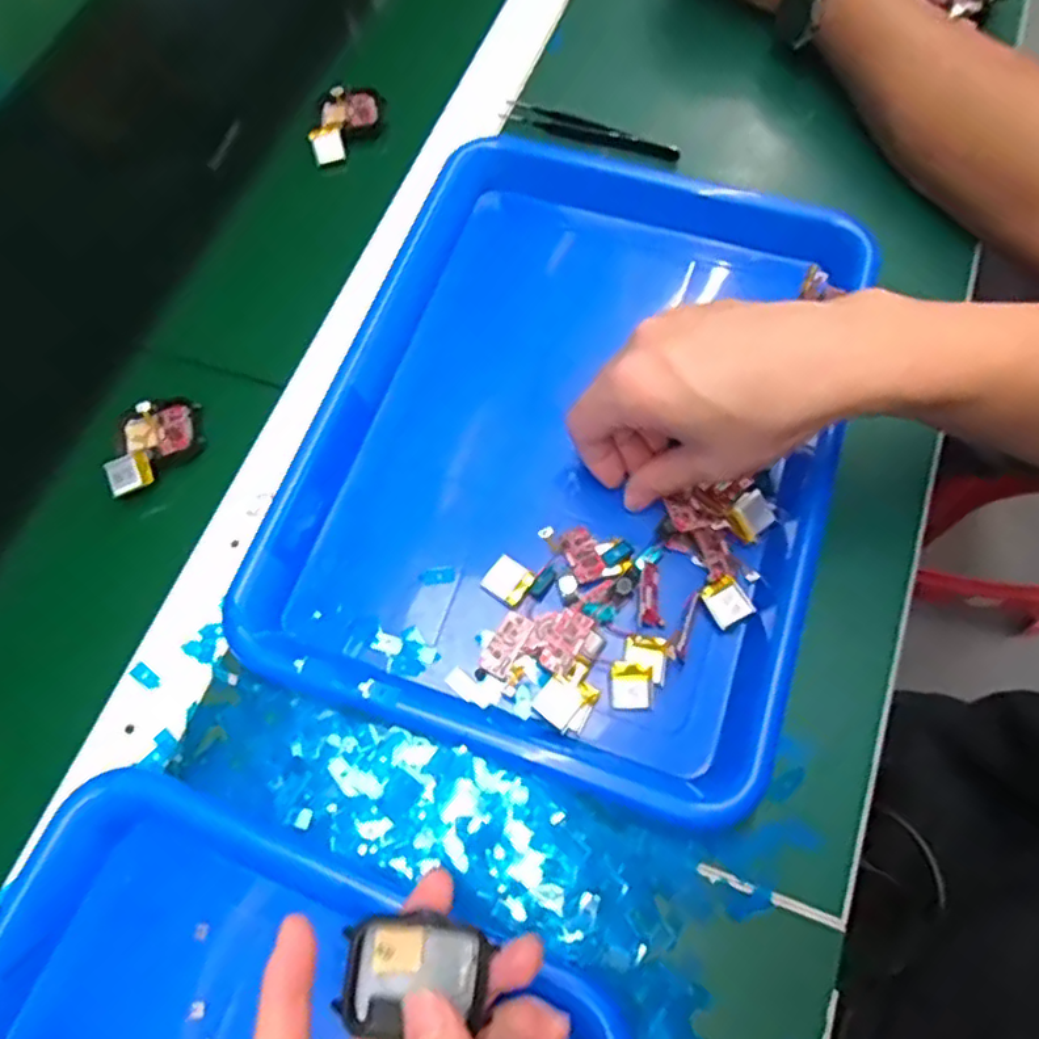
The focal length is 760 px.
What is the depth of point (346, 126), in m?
0.490
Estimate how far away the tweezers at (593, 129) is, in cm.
47.7
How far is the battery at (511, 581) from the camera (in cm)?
36.4
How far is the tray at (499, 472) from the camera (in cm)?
38.7
